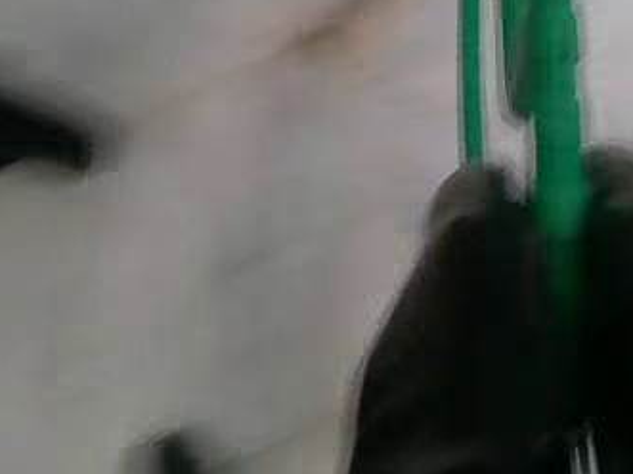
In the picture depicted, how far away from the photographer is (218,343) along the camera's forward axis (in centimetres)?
76.5

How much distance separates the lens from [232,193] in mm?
768

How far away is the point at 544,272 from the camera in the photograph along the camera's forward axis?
0.069m

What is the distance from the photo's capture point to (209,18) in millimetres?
773

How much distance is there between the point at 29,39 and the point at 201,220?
26.2cm

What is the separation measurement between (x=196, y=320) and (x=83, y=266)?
0.129 meters

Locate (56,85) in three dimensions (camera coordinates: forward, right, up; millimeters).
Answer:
(814, -260, 155)

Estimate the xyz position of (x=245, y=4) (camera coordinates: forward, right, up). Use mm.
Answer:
(764, -69, 229)

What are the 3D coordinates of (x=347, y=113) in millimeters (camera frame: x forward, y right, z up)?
(738, 30, 118)

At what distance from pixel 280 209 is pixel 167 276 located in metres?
0.129

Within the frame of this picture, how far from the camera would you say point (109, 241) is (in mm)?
800

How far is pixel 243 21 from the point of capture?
76.5 centimetres

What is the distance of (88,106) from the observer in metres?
0.807

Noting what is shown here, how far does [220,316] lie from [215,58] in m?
0.251

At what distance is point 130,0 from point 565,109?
779 millimetres

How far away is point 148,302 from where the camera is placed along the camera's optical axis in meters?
0.788

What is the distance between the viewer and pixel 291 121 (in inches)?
29.65

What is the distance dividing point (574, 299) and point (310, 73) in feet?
2.290
